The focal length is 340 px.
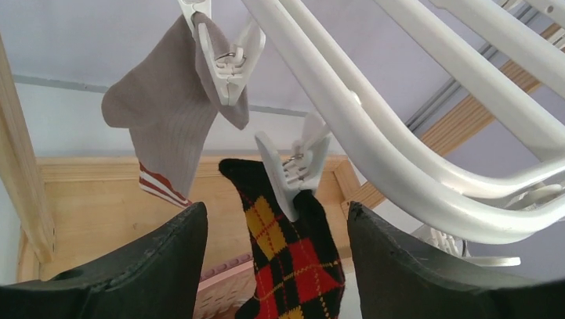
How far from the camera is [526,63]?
0.705 feet

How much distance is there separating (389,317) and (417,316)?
0.021 meters

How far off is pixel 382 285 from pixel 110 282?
72 mm

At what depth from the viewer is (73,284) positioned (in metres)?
0.060

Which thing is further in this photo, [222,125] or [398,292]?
[222,125]

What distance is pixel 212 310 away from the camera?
1.441 ft

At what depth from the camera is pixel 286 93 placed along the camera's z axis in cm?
80.0

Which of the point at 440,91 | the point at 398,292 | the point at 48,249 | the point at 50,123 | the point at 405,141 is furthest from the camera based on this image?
the point at 440,91

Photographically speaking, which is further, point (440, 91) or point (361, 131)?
point (440, 91)

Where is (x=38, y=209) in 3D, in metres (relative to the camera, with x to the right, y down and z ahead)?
(-0.244, 0.050, 0.330)

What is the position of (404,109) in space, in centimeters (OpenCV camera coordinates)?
(35.5, -14.6, 98.1)

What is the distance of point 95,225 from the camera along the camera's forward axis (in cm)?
49.2

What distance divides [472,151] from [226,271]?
762 millimetres

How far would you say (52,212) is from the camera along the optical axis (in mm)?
480

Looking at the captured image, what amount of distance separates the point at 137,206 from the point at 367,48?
0.576 metres

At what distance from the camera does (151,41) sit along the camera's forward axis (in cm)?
61.5

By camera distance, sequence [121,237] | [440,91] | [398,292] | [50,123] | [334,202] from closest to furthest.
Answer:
1. [398,292]
2. [121,237]
3. [50,123]
4. [334,202]
5. [440,91]

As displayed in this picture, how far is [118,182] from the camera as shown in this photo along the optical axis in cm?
54.5

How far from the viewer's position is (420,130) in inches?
39.95

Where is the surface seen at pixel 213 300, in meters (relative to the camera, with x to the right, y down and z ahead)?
(-0.084, 0.172, 0.402)

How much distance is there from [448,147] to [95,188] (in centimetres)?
54.4

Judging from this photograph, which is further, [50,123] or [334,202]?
[334,202]

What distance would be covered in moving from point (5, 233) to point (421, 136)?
2.022 ft
